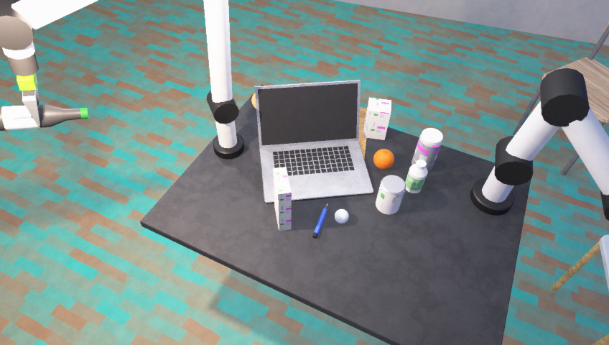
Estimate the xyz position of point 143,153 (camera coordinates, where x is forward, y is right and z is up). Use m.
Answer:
(2.591, -0.974, 0.115)

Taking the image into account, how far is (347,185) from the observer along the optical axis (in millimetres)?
1385

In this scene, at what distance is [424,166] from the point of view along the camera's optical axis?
130.9cm

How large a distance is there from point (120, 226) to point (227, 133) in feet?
3.916

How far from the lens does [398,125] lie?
281.7cm

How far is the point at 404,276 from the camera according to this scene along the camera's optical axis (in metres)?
1.196

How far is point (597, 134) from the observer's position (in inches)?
40.32

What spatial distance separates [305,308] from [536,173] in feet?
5.362

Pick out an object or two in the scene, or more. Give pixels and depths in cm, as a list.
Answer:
- jar [428, 147]: 135.2 cm
- can [390, 194]: 125.1 cm
- laptop [312, 139]: 149.2 cm
- ball [341, 215]: 127.4 cm

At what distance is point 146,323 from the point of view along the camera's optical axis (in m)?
1.929

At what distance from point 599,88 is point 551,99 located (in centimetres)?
176.5

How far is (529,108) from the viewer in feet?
8.568

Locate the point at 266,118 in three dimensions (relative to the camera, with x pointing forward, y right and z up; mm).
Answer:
(1437, -126, 179)

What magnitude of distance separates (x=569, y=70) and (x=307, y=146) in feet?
2.603

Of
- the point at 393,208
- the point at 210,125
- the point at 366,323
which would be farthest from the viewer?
the point at 210,125

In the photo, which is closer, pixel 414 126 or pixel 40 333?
pixel 40 333

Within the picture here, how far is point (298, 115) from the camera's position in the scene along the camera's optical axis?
1447 millimetres

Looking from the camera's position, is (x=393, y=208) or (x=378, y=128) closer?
(x=393, y=208)
